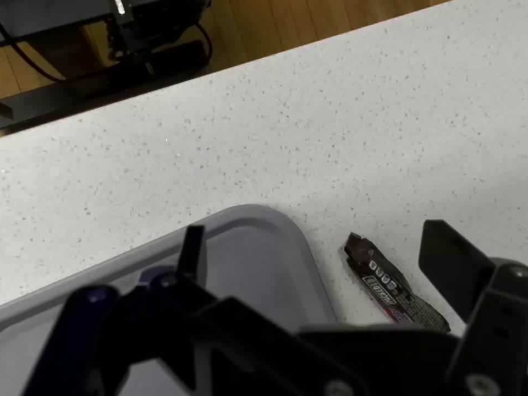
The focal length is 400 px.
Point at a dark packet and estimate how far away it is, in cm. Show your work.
Pixel: (386, 276)
Endpoints: (378, 304), (405, 278)
Size in the image = √((405 − 378)² + (304 − 278)²) = 37 px
True size ≈ 3.4 cm
Depth = focal length × true size ÷ size in the image = 400 × 3.4 ÷ 37 = 36.8 cm
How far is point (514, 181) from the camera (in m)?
0.406
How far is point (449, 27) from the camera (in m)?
0.384
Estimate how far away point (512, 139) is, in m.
0.402
